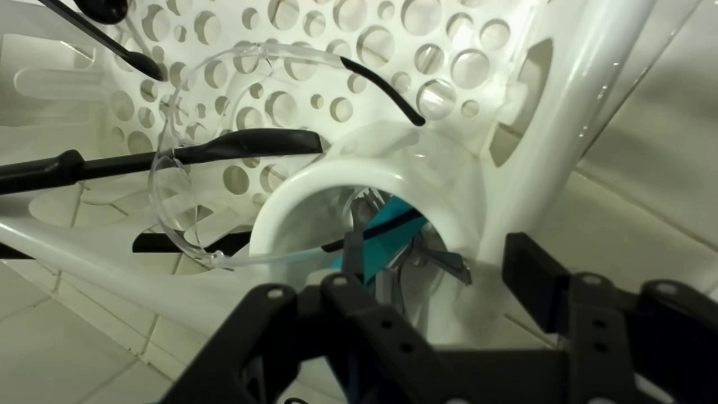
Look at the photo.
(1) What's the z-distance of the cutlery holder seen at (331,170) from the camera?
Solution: The depth is 19.0 cm.
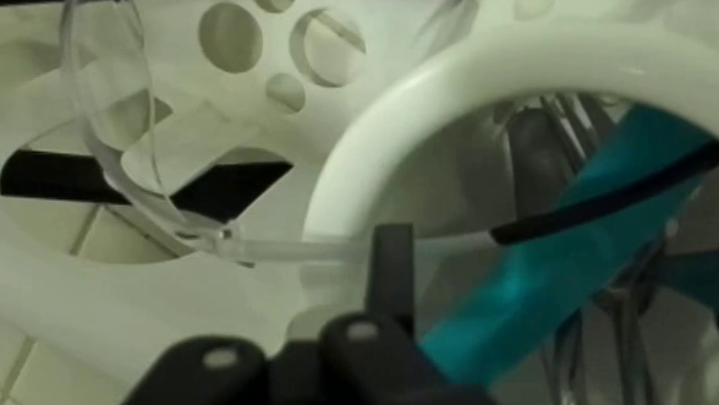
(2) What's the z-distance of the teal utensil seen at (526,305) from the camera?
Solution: The depth is 19.8 cm.
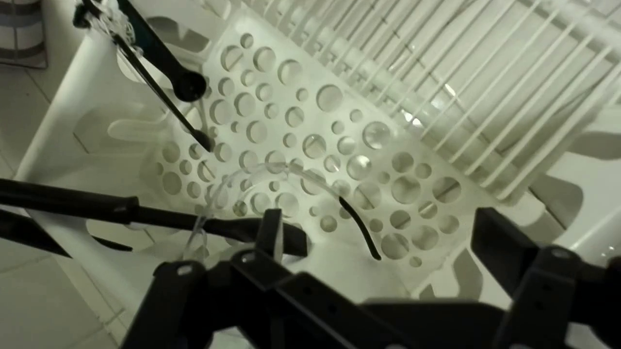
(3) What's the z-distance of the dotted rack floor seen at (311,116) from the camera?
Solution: The depth is 32.6 cm.
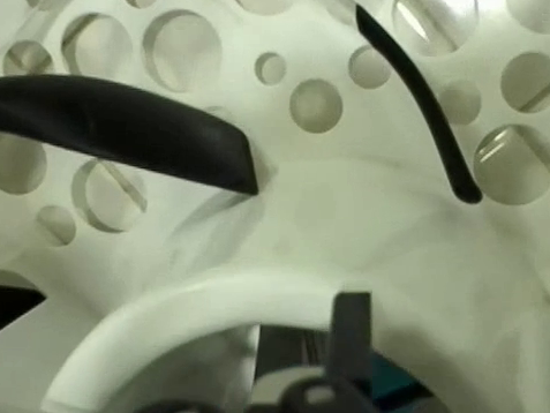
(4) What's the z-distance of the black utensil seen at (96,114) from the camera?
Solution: The depth is 23.2 cm.
